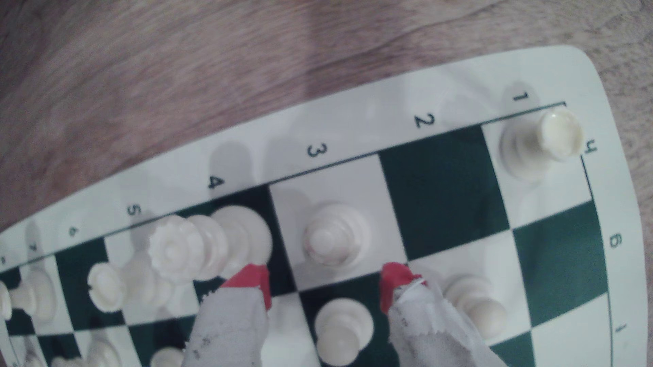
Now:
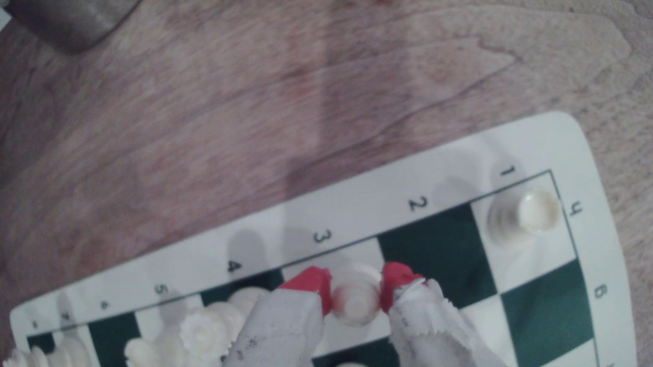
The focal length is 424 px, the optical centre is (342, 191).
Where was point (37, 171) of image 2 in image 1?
[18, 96]
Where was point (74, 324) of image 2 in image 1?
[41, 255]
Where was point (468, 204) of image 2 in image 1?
[479, 126]
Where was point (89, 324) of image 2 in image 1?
[56, 254]
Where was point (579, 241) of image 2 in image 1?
[594, 182]
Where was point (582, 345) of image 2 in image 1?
[596, 299]
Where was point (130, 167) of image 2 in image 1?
[111, 80]
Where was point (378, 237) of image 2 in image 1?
[379, 153]
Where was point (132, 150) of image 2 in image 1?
[116, 63]
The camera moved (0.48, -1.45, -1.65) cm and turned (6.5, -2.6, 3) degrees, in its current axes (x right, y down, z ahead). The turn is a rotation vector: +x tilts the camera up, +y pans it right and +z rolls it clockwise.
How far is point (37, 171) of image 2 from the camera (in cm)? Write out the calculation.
In image 1: (18, 96)
Lens distortion: too large to triangulate
Estimated depth ≈ 18.9 cm
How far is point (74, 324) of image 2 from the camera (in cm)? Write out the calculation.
In image 1: (41, 255)
Lens distortion: too large to triangulate
Estimated depth ≈ 16.6 cm
